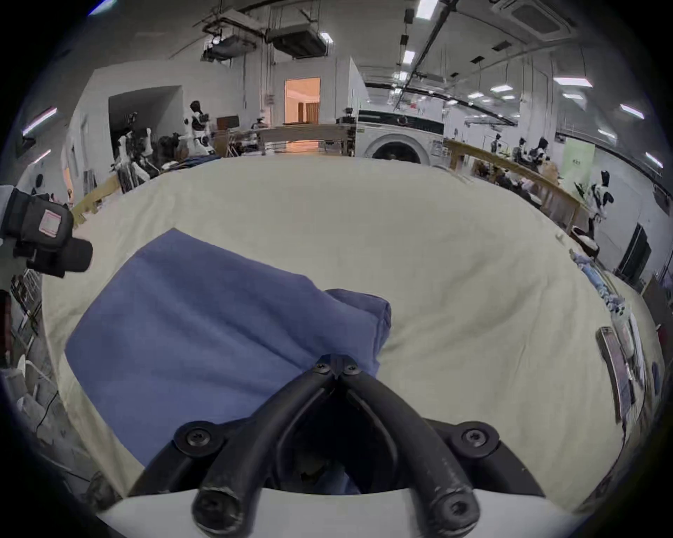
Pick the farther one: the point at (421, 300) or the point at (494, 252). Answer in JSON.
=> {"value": "point at (494, 252)"}
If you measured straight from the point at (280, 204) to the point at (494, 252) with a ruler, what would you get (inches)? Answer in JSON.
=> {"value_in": 13.9}
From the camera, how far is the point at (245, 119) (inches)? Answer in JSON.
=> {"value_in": 173.6}
